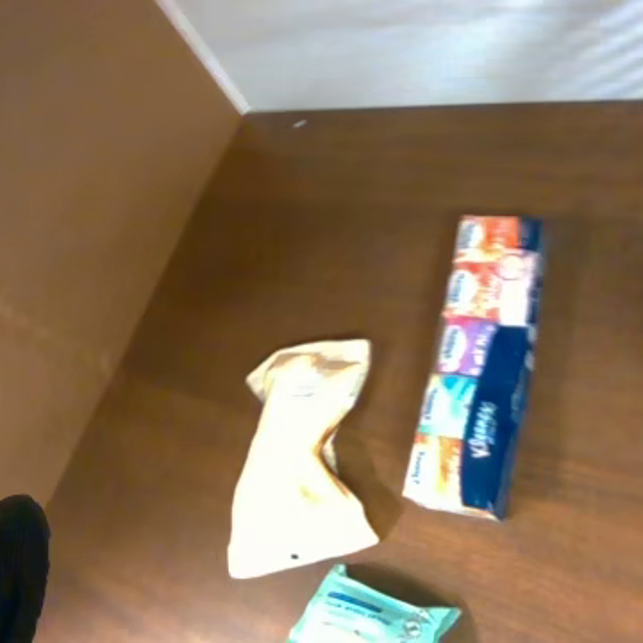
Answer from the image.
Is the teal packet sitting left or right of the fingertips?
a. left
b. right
a
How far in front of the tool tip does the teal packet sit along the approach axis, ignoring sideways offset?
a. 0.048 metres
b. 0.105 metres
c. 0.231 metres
c
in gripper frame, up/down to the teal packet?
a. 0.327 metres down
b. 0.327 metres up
a
